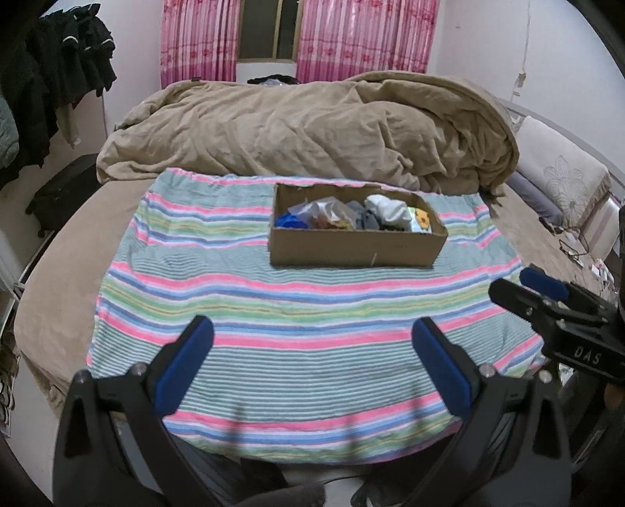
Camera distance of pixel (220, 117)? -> about 51.1 cm
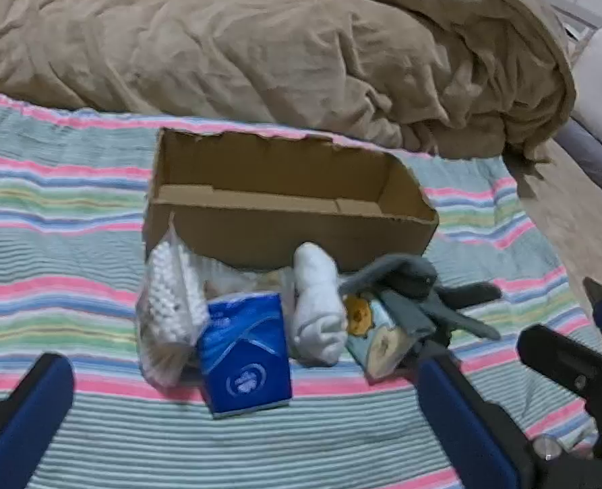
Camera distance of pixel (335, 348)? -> about 29.0 cm
